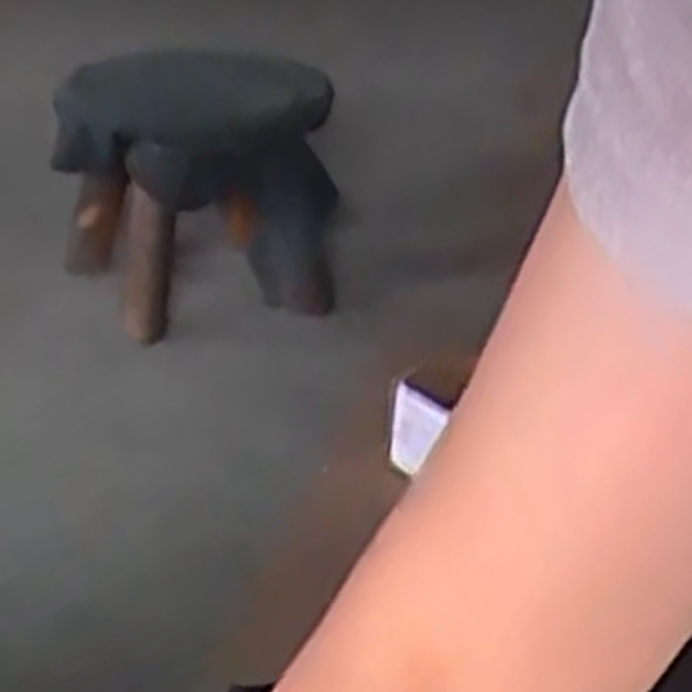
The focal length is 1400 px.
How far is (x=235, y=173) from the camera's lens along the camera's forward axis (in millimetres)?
1422

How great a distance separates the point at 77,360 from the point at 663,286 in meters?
1.026

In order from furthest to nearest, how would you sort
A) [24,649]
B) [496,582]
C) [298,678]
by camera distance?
[24,649]
[298,678]
[496,582]

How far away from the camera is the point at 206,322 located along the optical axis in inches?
55.20

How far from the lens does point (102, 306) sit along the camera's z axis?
129.1 cm

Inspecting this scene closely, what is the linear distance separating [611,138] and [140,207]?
1111 millimetres

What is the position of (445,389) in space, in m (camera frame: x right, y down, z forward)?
(0.083, 0.037, 1.176)

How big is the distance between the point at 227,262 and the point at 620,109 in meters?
1.190

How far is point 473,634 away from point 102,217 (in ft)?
4.240

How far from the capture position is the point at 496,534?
0.326m

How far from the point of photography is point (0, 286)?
141.1cm

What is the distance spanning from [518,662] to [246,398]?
42.37 inches

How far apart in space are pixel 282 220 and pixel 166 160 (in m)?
0.172

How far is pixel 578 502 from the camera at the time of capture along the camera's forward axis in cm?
31.5

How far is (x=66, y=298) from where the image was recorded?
1.268 metres

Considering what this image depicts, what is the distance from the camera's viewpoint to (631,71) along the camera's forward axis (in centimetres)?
28.8

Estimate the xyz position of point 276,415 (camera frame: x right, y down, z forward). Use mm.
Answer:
(-70, 70, 1422)

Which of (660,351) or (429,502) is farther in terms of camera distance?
(429,502)

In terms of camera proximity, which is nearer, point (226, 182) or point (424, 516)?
point (424, 516)

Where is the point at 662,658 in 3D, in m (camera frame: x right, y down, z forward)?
(0.078, 0.078, 0.352)

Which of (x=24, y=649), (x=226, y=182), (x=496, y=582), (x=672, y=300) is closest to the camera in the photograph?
(x=672, y=300)

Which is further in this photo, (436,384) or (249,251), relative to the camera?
(249,251)

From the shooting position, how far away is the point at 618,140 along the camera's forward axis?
0.293 metres
